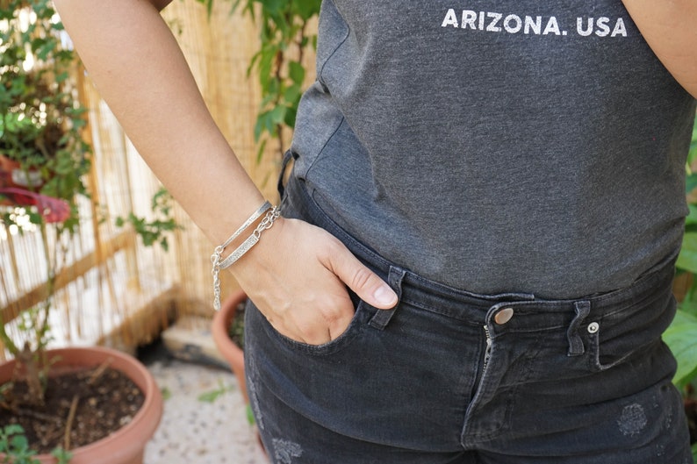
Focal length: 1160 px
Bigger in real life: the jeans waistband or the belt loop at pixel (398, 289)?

jeans waistband

